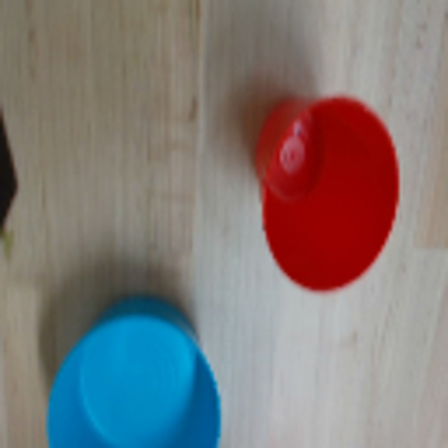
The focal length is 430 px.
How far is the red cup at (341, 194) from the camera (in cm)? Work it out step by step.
Actual size: about 8.9 cm
Opposite edges: (264, 194), (397, 194)
Size in the image = 397 - 264 = 133 px
Depth = focal length * actual size / size in the image = 430 * 8.9 / 133 = 28.8 cm
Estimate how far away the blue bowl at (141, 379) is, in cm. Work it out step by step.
Actual size: about 10.7 cm
Opposite edges: (61, 372), (211, 372)
Size in the image = 211 - 61 = 150 px
Depth = focal length * actual size / size in the image = 430 * 10.7 / 150 = 30.7 cm
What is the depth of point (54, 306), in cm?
32.0
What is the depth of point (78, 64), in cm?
28.3
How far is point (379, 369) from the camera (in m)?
0.353
